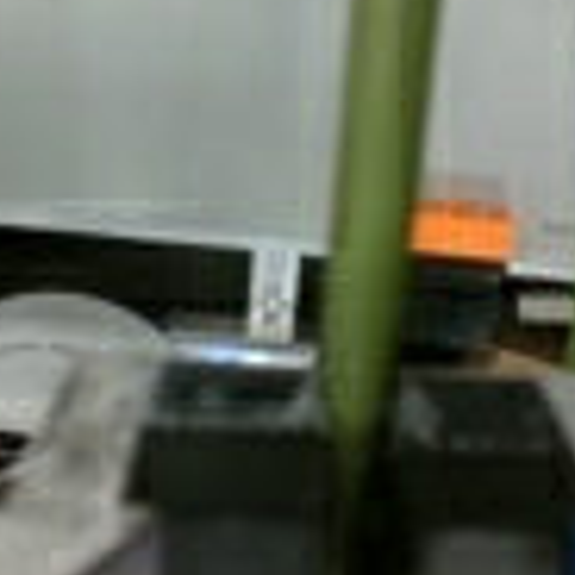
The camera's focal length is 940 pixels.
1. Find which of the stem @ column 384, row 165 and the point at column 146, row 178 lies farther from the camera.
The more distant is the point at column 146, row 178.
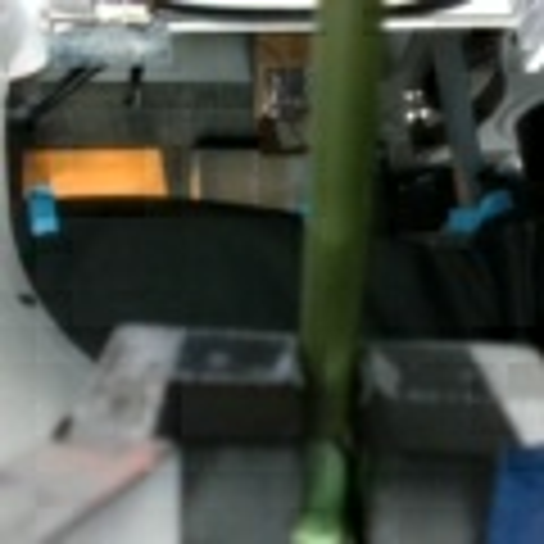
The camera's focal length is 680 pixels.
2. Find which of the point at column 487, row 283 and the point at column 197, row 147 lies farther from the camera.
The more distant is the point at column 197, row 147.
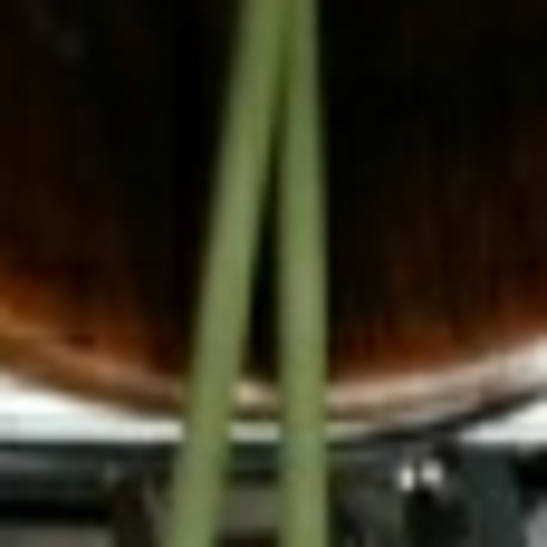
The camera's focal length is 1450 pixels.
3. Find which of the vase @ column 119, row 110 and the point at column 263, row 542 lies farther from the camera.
The more distant is the point at column 263, row 542.
